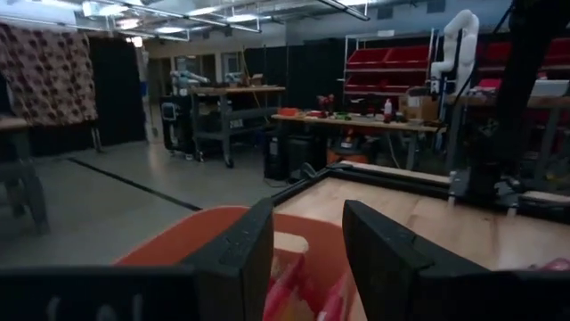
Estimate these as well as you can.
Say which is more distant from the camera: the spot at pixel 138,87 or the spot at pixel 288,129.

The spot at pixel 138,87.

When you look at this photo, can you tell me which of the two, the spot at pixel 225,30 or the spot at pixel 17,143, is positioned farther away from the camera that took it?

The spot at pixel 225,30.

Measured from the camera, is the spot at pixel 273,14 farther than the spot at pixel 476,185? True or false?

True.

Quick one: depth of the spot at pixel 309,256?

0.31 m.

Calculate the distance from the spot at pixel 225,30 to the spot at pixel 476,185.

5.92 m.

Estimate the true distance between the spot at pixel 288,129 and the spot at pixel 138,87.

2.99 m.

